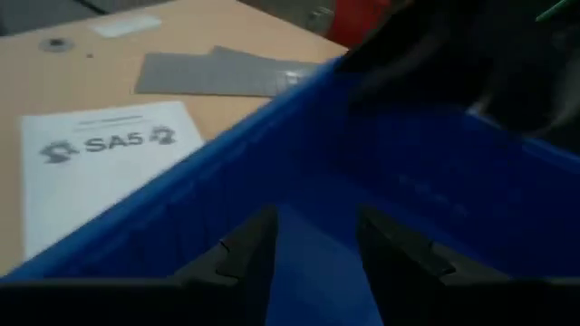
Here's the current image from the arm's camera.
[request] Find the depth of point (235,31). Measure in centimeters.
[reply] Estimated at 93.2 centimeters.
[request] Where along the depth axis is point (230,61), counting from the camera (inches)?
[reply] It's 31.3 inches away.
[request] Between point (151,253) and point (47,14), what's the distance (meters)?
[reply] That's roughly 3.074 meters.
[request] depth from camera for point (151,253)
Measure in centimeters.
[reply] The camera is 23.3 centimeters from point (151,253).
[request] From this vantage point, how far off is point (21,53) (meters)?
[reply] Roughly 0.685 meters.
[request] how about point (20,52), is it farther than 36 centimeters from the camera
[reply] Yes.
